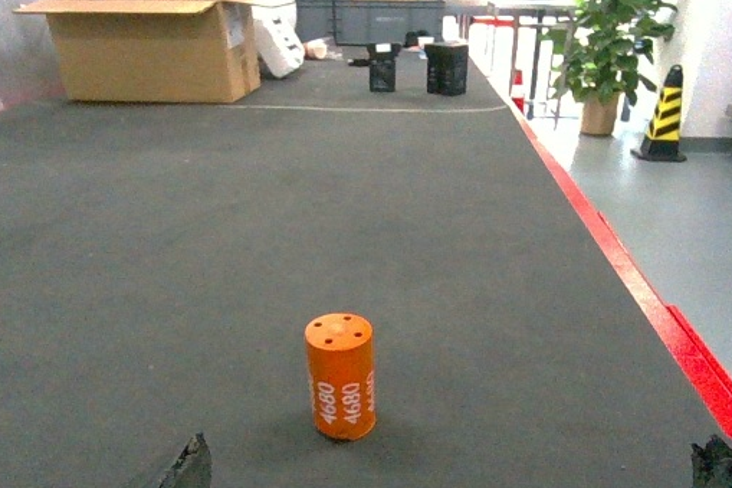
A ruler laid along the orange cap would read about 0.09 metres.
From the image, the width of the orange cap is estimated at 0.04 metres.
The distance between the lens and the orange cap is 0.37 metres.
